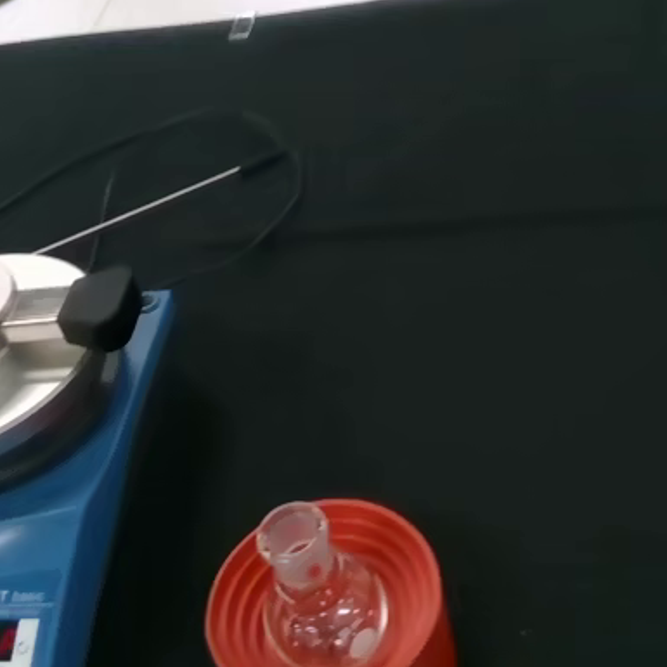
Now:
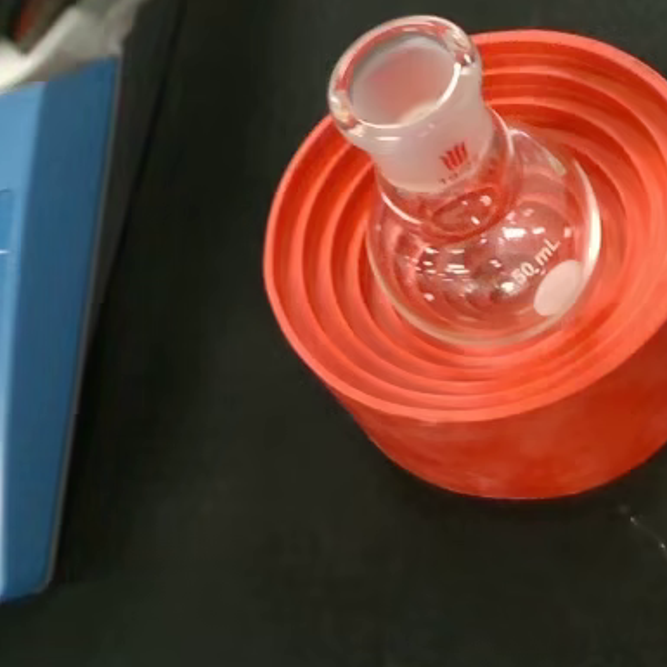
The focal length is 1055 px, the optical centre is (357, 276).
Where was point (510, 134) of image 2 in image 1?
[341, 558]
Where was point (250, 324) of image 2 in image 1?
[181, 661]
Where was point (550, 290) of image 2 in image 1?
[357, 644]
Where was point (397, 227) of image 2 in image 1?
[280, 603]
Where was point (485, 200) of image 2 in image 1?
[328, 592]
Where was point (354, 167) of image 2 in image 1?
[258, 567]
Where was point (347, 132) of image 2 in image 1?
[261, 552]
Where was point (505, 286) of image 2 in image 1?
[336, 641]
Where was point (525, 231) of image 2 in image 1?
[349, 610]
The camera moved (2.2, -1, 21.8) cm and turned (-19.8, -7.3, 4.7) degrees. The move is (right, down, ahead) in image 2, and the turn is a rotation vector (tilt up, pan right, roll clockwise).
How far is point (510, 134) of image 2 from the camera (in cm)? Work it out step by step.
Same point in image 1: (341, 558)
Lens distortion: small
With the camera's turn undone = (341, 558) rotated by (19.8, 7.3, -4.7) degrees = (483, 182)
Shift in y = 182 - 134 = 48 px
Pixels from centre = 182 - 276 = -94 px
Depth = (focal length · move down - pixels from centre · move ahead) / shift = (1055 · (-1) - (-94) · 21.8) / 48 = (-1055 - (-2049.2)) / 48 = 994.2 / 48 = 20.7 cm
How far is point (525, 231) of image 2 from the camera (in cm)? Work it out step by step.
Same point in image 1: (349, 610)
Lens distortion: small
With the camera's turn undone = (349, 610) rotated by (19.8, 7.3, -4.7) degrees = (494, 230)
Shift in x = 494 - 525 = -31 px
Pixels from centre = 494 - 357 = 137 px
Depth = (focal length · move right - pixels from centre · move ahead) / shift = (1055 · 2.2 - 137 · 21.8) / (-31) = (2321 - 2986.6) / (-31) = -665.6 / (-31) = 21.5 cm
